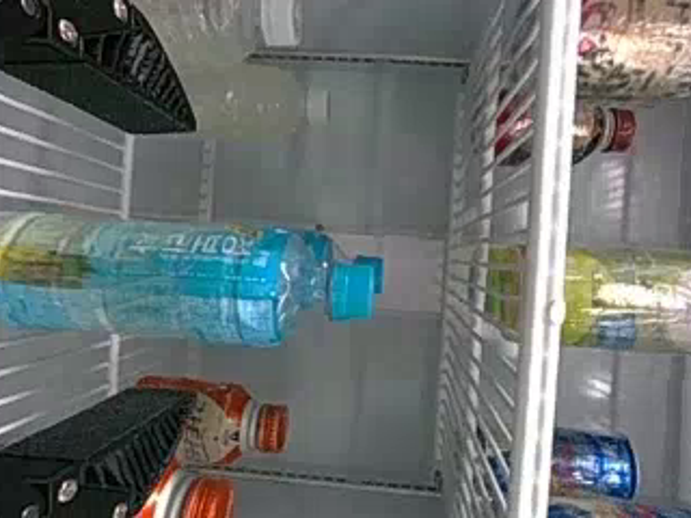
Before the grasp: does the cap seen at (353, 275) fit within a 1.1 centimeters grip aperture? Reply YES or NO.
NO
